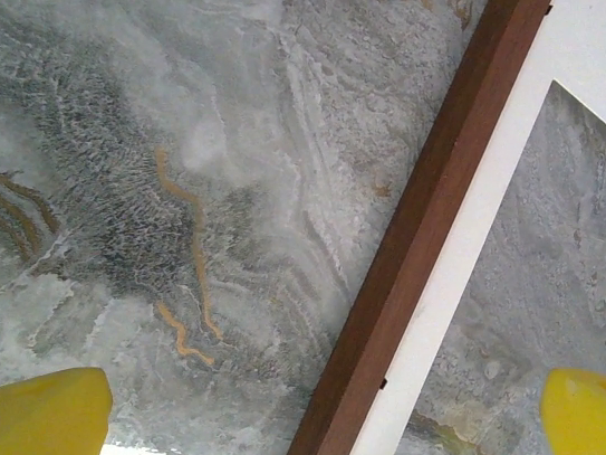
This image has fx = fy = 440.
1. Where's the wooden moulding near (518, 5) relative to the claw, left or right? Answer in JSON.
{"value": "right"}
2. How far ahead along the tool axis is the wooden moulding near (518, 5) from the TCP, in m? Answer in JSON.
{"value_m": 0.107}
